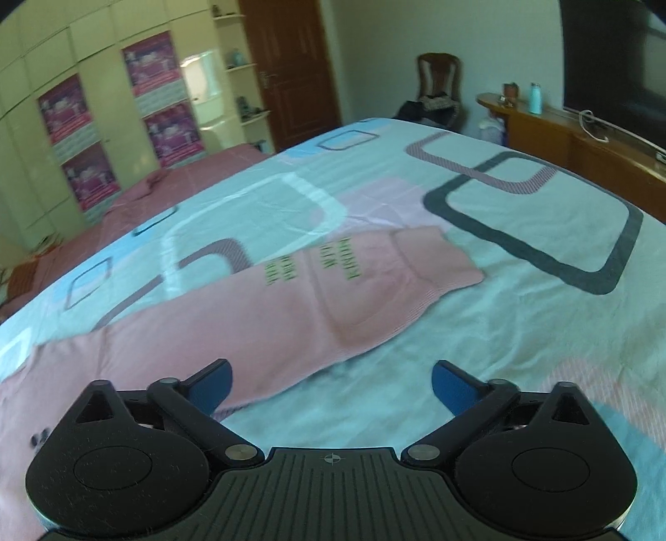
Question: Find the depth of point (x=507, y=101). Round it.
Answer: 121 cm

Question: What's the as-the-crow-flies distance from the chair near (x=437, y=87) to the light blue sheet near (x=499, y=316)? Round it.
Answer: 222 cm

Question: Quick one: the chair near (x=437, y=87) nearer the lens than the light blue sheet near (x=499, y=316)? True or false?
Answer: false

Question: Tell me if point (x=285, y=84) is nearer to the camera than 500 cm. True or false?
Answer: true

